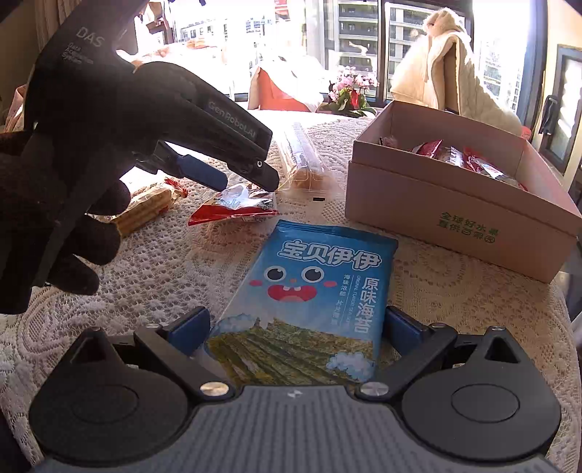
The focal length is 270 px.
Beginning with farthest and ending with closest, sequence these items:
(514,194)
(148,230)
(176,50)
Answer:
1. (176,50)
2. (148,230)
3. (514,194)

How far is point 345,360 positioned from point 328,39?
3.058 m

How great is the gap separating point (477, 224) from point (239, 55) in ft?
10.342

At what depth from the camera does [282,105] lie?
1654 mm

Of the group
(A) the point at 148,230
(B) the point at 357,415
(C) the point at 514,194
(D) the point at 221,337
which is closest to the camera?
(B) the point at 357,415

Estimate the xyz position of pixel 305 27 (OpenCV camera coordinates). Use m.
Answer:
(0.113, -2.437, 2.303)

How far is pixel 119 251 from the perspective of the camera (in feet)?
0.658

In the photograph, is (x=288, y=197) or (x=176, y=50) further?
(x=176, y=50)

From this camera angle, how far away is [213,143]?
122mm

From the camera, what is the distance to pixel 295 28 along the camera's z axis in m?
2.358

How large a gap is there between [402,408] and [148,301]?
16.7 centimetres

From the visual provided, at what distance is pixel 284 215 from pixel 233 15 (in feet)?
10.807

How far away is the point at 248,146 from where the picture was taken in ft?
0.446

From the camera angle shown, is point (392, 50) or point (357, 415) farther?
point (392, 50)

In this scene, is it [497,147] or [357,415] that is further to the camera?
[497,147]

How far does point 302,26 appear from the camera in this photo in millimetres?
2305

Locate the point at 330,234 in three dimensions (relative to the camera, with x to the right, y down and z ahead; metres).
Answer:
(0.022, -0.007, 0.171)

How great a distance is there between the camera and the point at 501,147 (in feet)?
0.844

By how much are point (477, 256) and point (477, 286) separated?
0.099ft

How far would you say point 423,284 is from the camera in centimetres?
16.7

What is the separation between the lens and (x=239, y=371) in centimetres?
10.6

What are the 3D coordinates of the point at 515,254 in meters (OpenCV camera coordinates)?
(0.170, 0.007, 0.158)

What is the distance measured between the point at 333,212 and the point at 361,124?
0.273 metres
